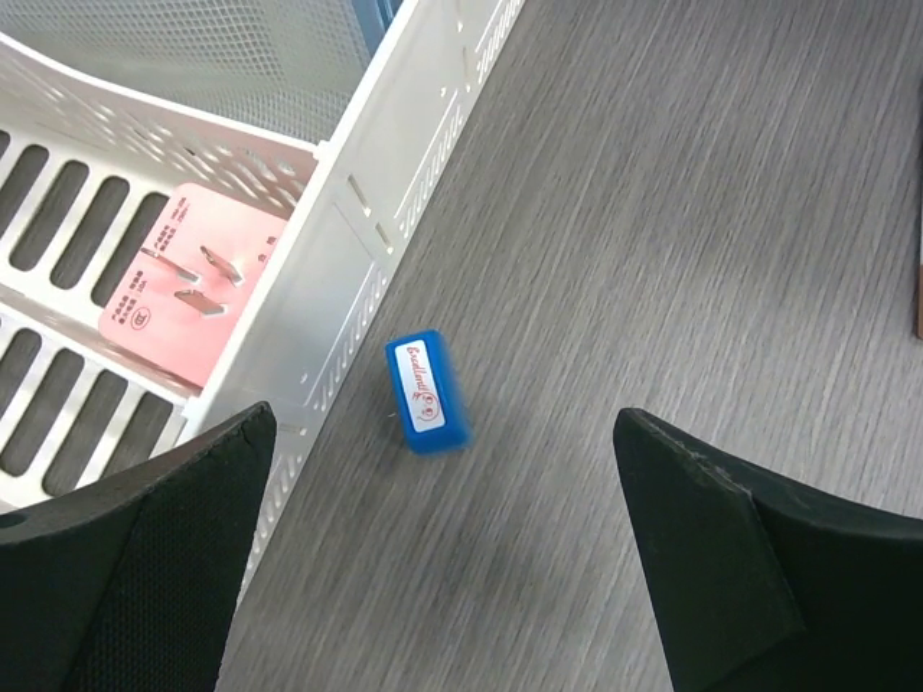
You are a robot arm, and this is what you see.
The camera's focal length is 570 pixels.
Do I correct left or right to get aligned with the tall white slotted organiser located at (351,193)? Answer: left
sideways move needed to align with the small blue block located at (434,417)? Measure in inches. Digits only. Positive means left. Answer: 0.2
